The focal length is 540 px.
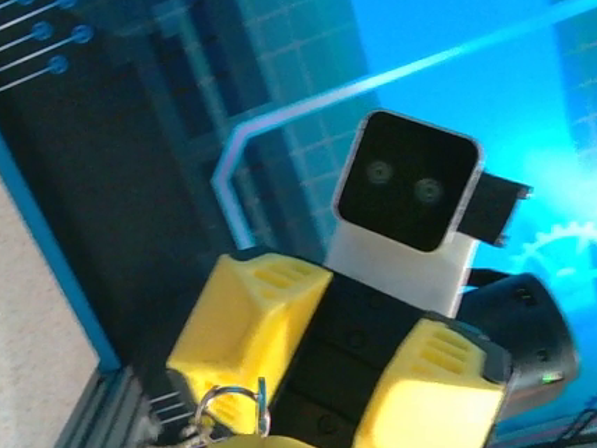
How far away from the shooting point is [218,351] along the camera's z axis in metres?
0.121

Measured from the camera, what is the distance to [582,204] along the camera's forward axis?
665mm

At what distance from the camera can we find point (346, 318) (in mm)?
187

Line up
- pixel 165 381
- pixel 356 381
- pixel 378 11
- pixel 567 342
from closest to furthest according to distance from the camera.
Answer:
pixel 356 381
pixel 567 342
pixel 378 11
pixel 165 381

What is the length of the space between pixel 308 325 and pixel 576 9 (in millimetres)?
567

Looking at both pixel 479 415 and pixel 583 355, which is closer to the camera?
pixel 479 415

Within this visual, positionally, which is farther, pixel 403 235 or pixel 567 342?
pixel 567 342

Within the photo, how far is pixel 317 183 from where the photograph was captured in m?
0.637

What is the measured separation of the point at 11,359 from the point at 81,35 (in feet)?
1.122

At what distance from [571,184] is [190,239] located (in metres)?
0.449

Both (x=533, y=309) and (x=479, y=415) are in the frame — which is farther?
(x=533, y=309)

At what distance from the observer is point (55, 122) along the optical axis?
59.7 centimetres

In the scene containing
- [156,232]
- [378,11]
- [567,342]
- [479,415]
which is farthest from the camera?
[156,232]

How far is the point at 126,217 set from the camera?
2.074 ft

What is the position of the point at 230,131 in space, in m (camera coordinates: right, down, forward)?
(-0.077, -0.102, 0.613)

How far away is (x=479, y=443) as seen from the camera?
0.119 meters

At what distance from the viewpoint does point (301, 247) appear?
0.656 m

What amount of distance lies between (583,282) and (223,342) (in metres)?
0.683

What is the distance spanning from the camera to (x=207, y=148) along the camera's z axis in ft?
2.024

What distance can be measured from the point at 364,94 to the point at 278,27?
0.383 ft

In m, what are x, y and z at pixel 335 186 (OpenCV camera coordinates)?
(0.041, -0.042, 0.638)

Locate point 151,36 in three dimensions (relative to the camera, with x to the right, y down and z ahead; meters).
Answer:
(-0.157, -0.198, 0.580)

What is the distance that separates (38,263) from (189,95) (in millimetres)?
245
